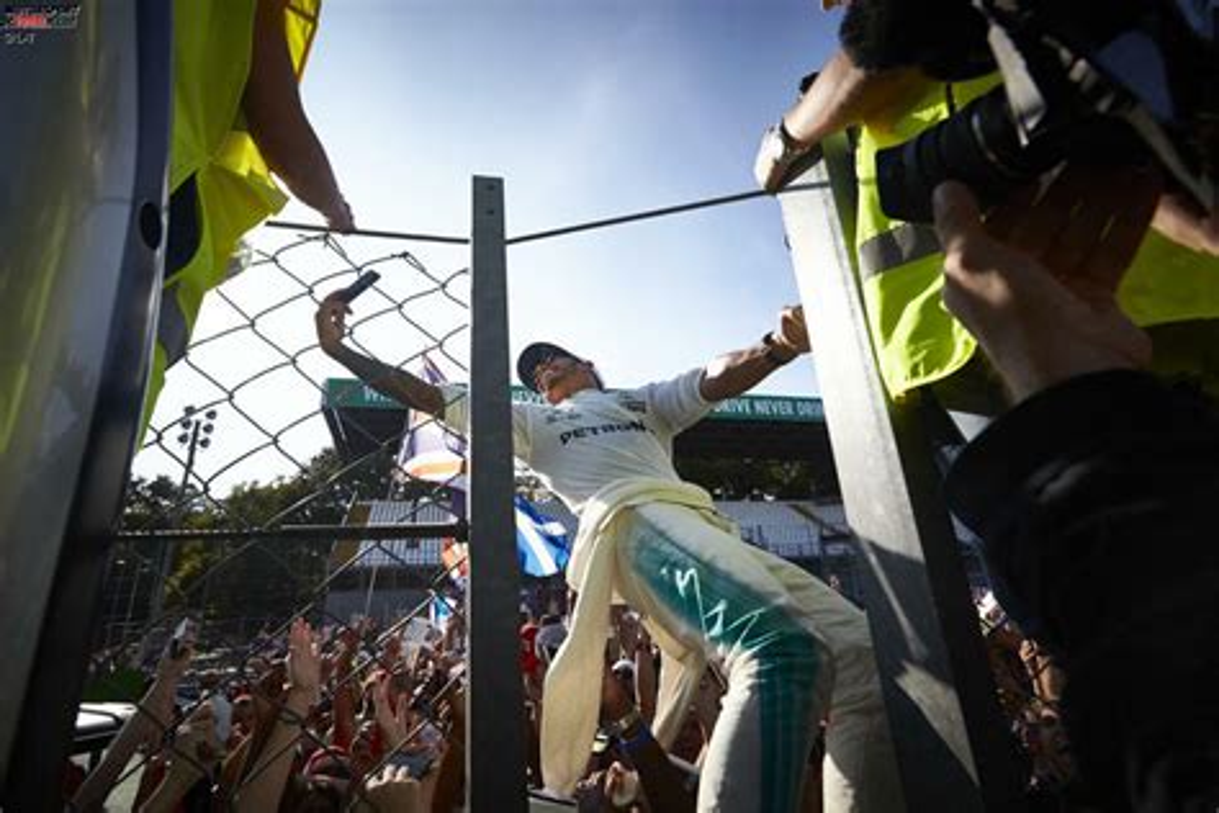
How far away from the viewer does the white t-shirt in crowd sit?
[A] 2048 mm
[B] 4039 mm
A
Which is nearest the camera out of the telephoto lens and the spot at pixel 1045,96?
[A] the telephoto lens
[B] the spot at pixel 1045,96
B
Give me the direct distance from the white t-shirt in crowd at 597,433 to the telephoto lens at 963,160.
[A] 2461 mm
[B] 8275 mm
[C] 4513 mm
[D] 1342 mm
D
How far from the camera would you say the spot at pixel 1032,356 is?
[A] 1903 mm
[B] 1172 mm
[C] 3091 mm
[D] 722 mm
D
Is the spot at pixel 1107,464 less than 300 mm from the camera?
[A] Yes
[B] No
B
